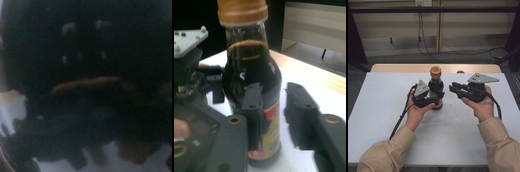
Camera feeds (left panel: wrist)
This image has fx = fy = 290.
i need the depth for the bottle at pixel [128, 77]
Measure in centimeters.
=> 4.9cm.
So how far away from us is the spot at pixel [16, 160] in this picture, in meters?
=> 0.065m.
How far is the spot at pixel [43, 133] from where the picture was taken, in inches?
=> 2.2in.
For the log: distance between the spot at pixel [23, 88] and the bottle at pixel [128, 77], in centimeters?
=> 2.0cm.
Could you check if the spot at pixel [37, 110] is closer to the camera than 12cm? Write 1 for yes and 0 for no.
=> 1
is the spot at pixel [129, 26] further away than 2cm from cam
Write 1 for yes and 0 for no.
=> 1
